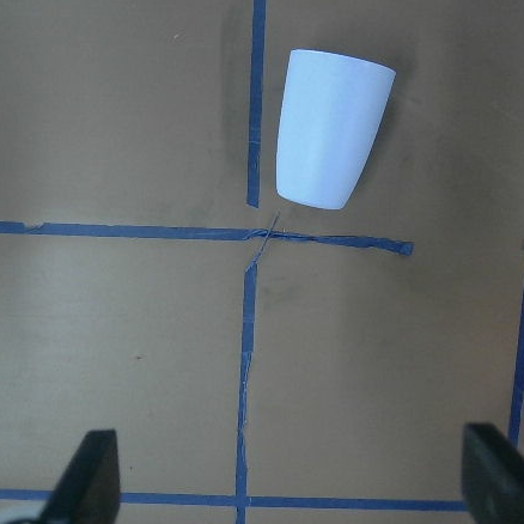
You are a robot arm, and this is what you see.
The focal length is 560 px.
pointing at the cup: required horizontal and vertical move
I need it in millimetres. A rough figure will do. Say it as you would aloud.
Forty-nine millimetres right; one hundred thirty-four millimetres up.
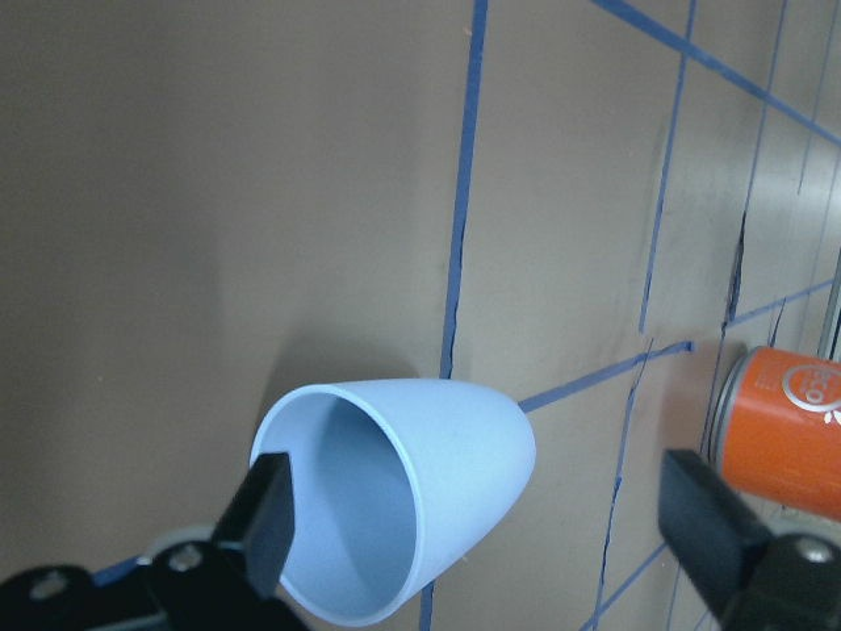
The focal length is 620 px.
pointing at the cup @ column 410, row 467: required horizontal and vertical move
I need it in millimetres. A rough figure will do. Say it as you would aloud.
Eighteen millimetres left; thirteen millimetres down.
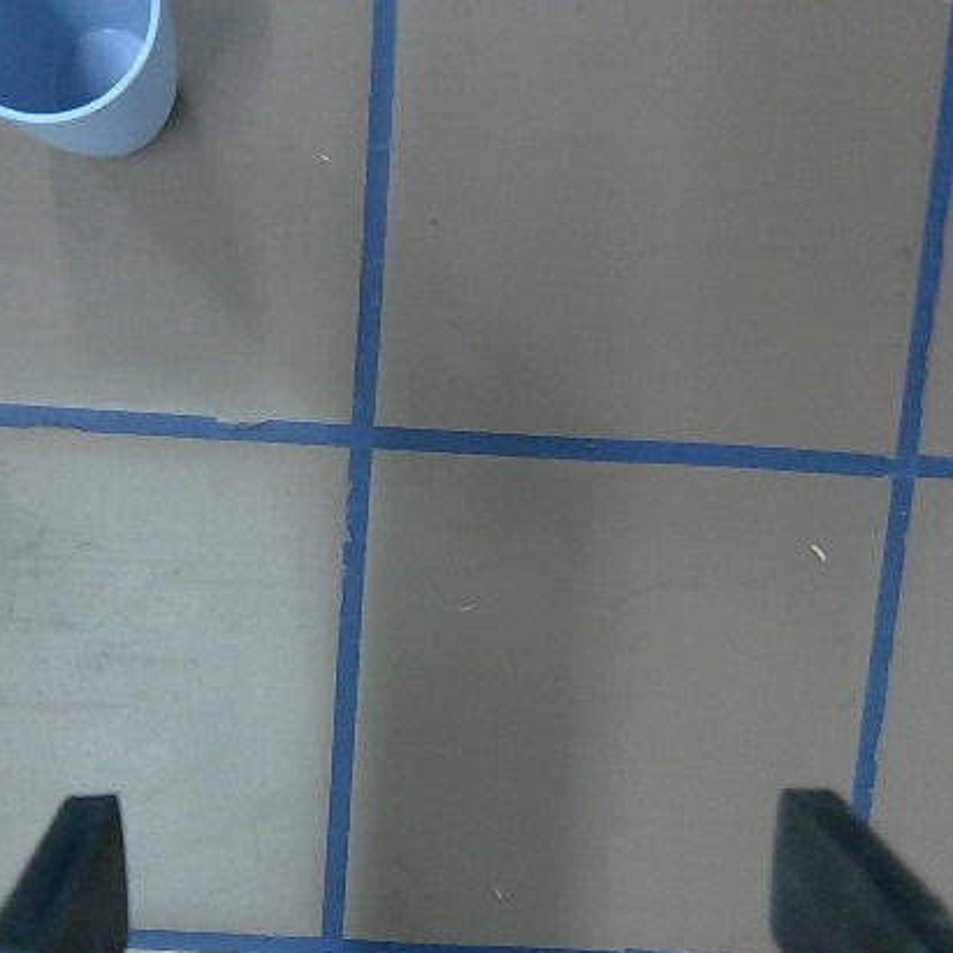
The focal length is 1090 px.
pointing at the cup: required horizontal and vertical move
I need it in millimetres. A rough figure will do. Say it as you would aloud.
One hundred thirty-eight millimetres left; one hundred seventy-four millimetres up.
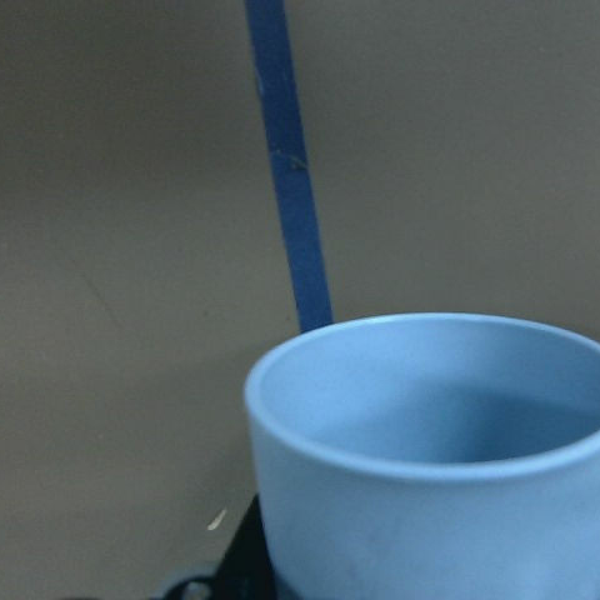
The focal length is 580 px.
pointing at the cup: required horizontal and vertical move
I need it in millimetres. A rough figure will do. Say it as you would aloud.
Four millimetres right; fourteen millimetres up.
